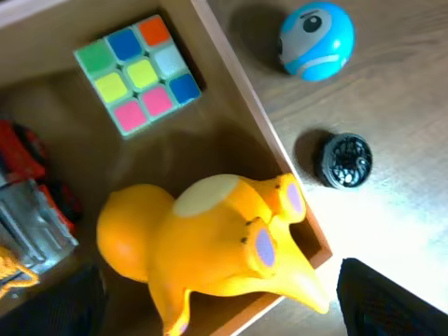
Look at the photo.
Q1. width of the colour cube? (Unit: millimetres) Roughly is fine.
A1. roughly 55 millimeters

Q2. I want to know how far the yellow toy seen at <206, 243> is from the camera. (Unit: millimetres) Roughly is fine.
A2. roughly 140 millimeters

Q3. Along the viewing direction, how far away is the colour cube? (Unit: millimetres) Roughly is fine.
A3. roughly 182 millimeters

